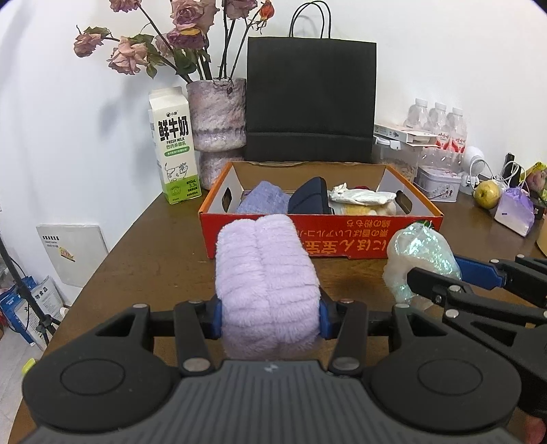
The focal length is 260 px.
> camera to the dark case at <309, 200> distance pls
0.354 m
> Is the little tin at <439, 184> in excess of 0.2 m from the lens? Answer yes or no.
Yes
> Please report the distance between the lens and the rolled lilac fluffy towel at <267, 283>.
0.118 m
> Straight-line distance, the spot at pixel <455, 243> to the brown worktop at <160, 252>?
0.477 m
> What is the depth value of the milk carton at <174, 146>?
0.441 m
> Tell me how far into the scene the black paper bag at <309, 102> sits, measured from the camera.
0.438 m
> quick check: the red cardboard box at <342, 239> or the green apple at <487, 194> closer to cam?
The red cardboard box
